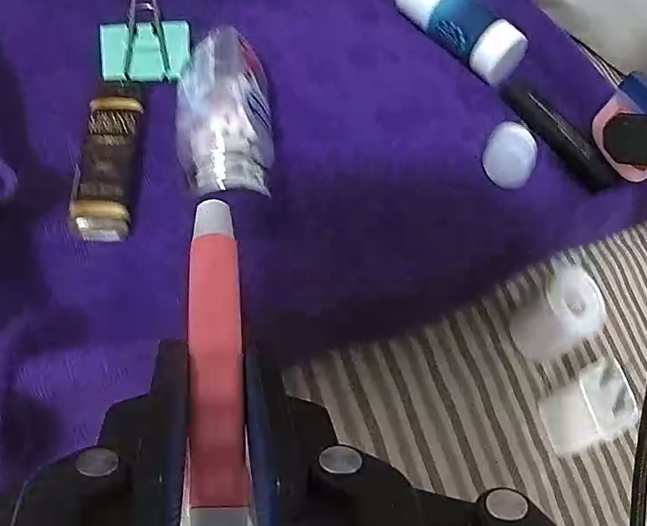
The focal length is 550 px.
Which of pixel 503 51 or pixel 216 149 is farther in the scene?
pixel 503 51

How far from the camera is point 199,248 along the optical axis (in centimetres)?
12.7

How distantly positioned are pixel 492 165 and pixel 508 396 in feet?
0.34

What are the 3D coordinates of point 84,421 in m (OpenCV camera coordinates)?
(-0.069, 0.049, 0.147)

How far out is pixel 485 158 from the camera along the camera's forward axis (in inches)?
9.67

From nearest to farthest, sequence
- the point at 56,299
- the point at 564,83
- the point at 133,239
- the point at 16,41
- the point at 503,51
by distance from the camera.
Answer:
the point at 56,299, the point at 133,239, the point at 16,41, the point at 503,51, the point at 564,83

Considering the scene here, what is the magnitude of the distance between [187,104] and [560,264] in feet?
0.60

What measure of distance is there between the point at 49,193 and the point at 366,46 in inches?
7.28

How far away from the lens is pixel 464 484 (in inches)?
7.09

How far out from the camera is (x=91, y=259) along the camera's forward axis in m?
0.18

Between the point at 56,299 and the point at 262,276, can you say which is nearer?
the point at 56,299

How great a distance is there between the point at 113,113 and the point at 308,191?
0.289 ft

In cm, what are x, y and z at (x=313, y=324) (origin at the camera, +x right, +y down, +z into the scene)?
(-0.3, 1.9, 16.7)

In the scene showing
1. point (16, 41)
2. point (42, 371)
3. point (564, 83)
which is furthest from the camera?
point (564, 83)

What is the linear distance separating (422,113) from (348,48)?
0.06 meters

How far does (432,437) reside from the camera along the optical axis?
0.613 ft

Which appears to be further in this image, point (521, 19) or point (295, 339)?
point (521, 19)

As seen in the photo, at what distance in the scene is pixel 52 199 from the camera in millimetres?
191

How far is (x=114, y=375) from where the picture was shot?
139mm

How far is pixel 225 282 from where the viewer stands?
0.12 meters

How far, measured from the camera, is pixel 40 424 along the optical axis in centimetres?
13.5

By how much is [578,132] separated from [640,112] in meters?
0.12

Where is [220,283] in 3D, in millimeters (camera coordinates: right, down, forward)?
(-23, 5, 123)
